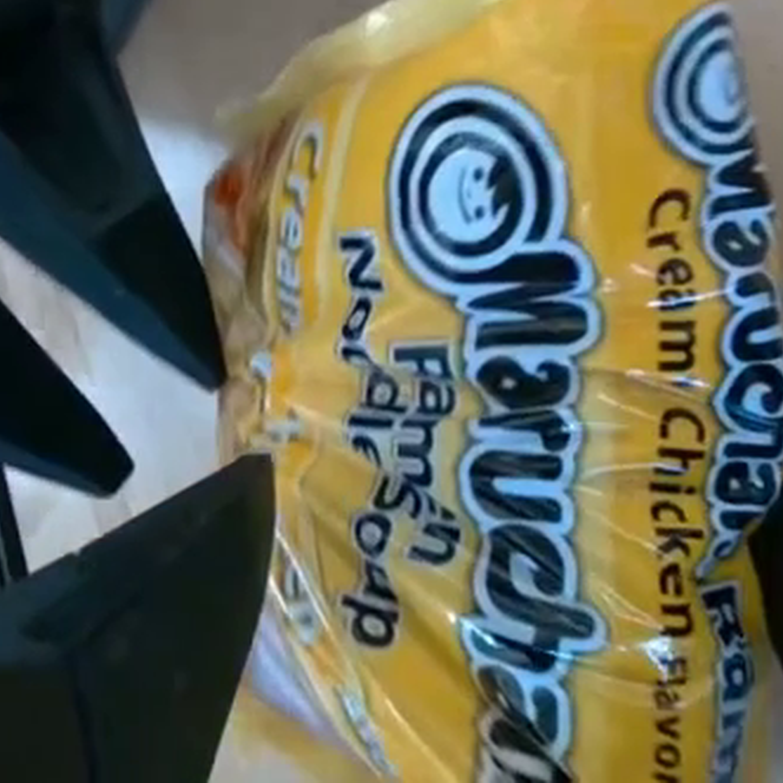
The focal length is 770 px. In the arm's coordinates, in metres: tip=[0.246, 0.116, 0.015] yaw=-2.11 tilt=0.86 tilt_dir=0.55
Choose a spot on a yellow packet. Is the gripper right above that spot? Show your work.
Yellow packet: pixel (491, 255)
Spot straight below the gripper: (517, 493)
Gap right in the image: about 0.016 m, after correcting for the viewing angle (in raw pixels, the point is left of the landing spot)
Gap up in the image: about 0.030 m
Image right, in the arm's axes = (cos(yaw), sin(yaw)) = (cos(-2.11), sin(-2.11)) = (-0.513, -0.858)
Image up, in the arm's axes = (-sin(yaw), cos(yaw)) = (0.858, -0.513)
Move = gap right * image right + gap up * image up = 0.016 * (-0.513, -0.858) + 0.030 * (0.858, -0.513) = (0.018, -0.029) m
Goal = tip + move = (0.246, 0.116) + (0.018, -0.029) = (0.264, 0.087) m
Length of the move = sqrt(0.018^2 + (-0.029)^2) = 0.034 m
Lined up (within 0.02 m)? 0.034 >= 0.02, so no
